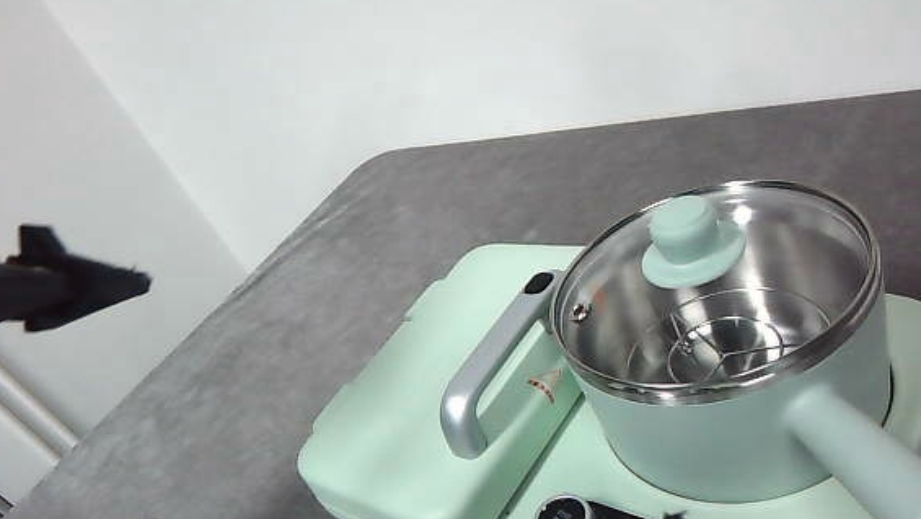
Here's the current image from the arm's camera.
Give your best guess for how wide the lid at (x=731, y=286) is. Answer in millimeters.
approximately 100 millimeters
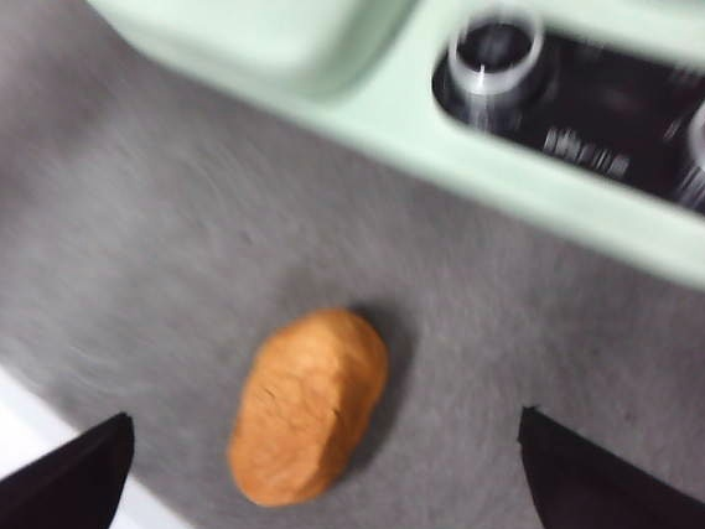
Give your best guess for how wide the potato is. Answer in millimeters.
approximately 57 millimeters
